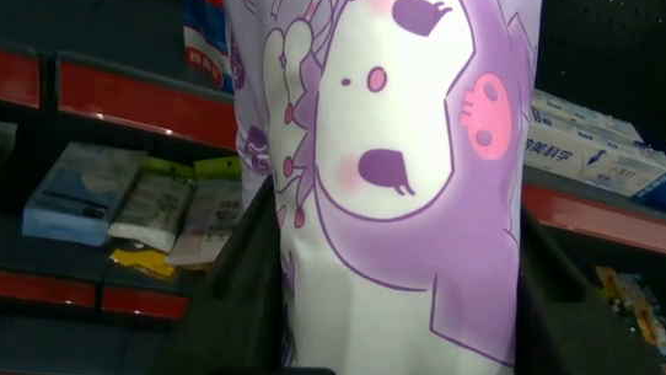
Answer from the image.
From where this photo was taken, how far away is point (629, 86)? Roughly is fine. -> ~79 cm
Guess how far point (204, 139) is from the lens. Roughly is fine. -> ~38 cm
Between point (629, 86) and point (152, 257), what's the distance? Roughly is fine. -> ~95 cm
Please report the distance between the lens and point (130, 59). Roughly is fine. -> ~37 cm
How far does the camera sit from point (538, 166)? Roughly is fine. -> ~48 cm
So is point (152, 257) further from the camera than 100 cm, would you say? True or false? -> false
